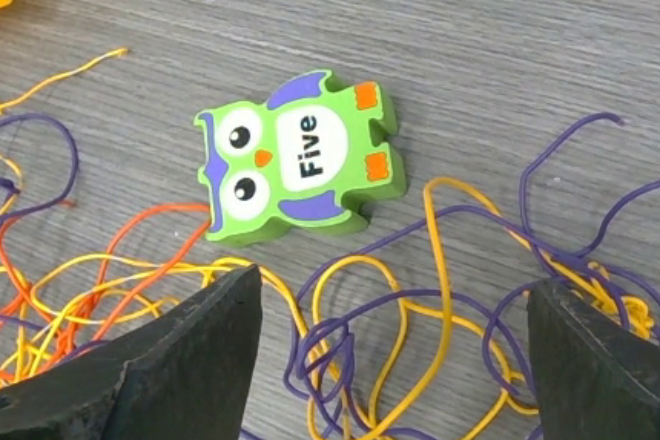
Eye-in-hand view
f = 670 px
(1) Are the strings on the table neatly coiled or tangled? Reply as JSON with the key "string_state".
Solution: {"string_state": "tangled"}
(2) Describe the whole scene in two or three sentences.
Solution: A green toy shaped like an owl lies on a grey wood-grain surface. Yellow, purple and orange strings are spread around it, mostly along the lower part of the view. Two dark gripper jaws reach in from the bottom corners.
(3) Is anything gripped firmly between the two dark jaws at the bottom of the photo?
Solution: No, the jaws are wide apart and nothing is gripped between them.
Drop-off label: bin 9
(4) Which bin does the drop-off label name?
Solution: Bin 9
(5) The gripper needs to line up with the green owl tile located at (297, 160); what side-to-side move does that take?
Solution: Looks like 3.3 cm left.
